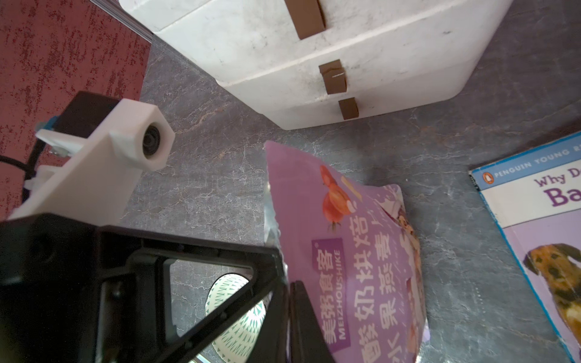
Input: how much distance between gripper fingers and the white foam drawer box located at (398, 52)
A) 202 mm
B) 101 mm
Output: A
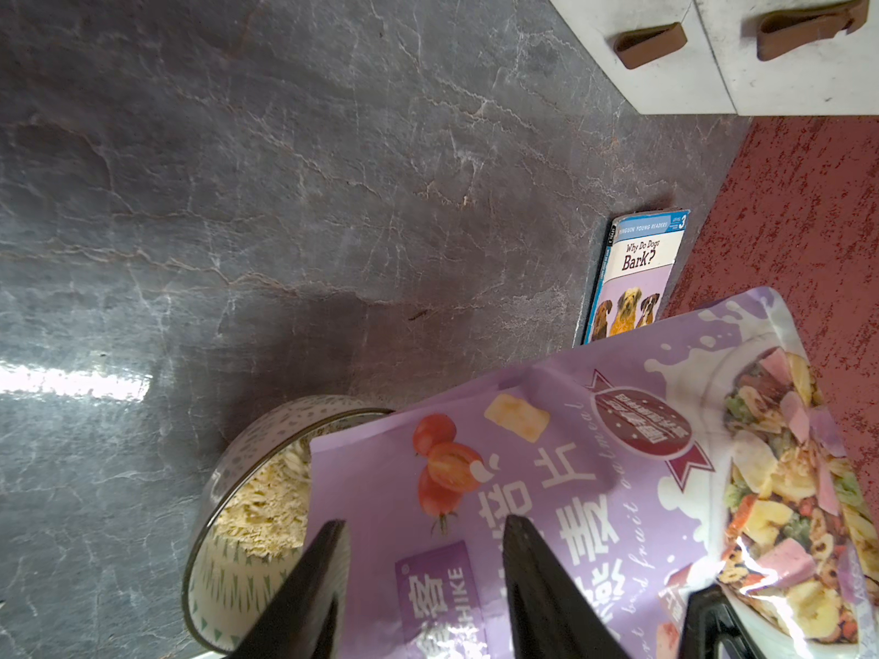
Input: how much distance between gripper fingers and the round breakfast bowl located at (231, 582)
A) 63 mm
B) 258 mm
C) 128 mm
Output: C
